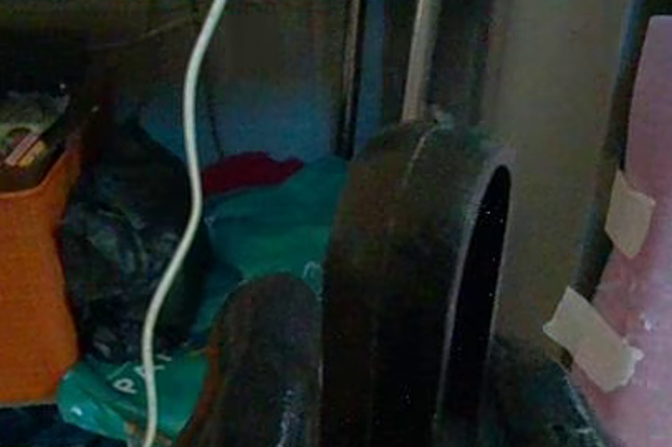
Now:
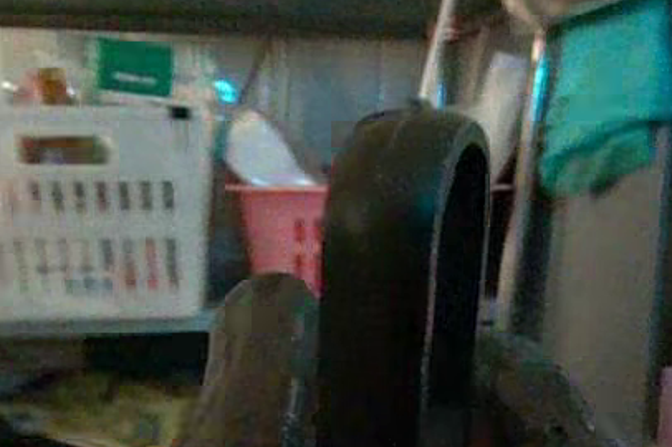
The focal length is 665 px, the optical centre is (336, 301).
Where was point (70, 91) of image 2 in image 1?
out of view
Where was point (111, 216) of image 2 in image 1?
out of view
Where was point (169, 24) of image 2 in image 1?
out of view
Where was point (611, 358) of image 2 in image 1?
[576, 24]
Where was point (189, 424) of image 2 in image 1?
on the gripper
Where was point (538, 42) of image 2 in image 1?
out of view
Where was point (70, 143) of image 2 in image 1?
out of view
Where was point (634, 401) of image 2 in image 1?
[600, 94]
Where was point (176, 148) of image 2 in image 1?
out of view
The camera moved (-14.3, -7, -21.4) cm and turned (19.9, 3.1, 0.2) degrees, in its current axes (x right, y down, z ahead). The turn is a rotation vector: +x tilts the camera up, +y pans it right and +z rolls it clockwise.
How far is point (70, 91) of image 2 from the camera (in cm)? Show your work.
Same point in image 1: out of view, so can't triangulate
Depth ≈ 63.6 cm
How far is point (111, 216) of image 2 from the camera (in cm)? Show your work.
Same point in image 1: out of view, so can't triangulate
Depth ≈ 58.9 cm
